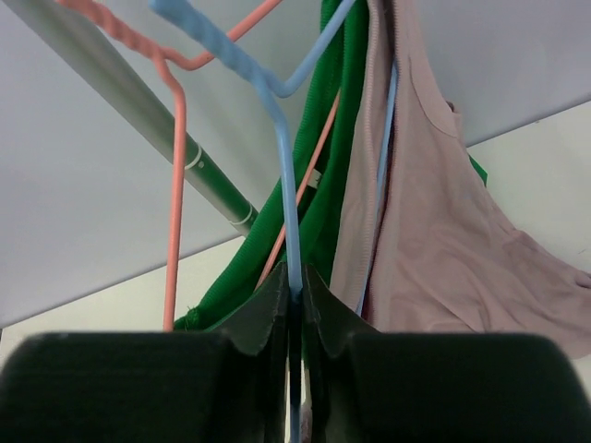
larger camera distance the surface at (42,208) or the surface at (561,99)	surface at (561,99)
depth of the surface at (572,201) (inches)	17.9
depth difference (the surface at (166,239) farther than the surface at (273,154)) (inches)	4.1
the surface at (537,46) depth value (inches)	15.6
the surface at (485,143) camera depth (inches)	20.5
